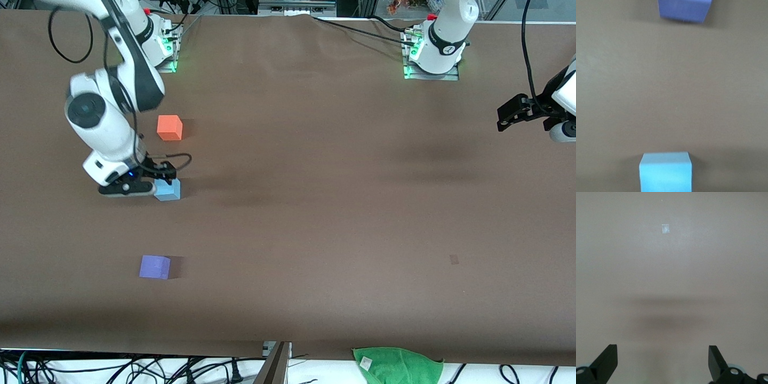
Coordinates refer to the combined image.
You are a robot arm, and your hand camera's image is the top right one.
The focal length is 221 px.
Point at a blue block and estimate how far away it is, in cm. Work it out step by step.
Position in the image: (666, 183)
Edges: (640, 185), (691, 183)
Size in the image = sqrt((691 - 640)**2 + (185 - 183)**2) = 51 px
Actual size ~ 5.9 cm
Depth = focal length * actual size / size in the image = 221 * 5.9 / 51 = 25.6 cm
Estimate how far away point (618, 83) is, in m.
0.300
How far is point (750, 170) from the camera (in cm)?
31.5
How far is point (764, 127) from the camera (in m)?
0.311
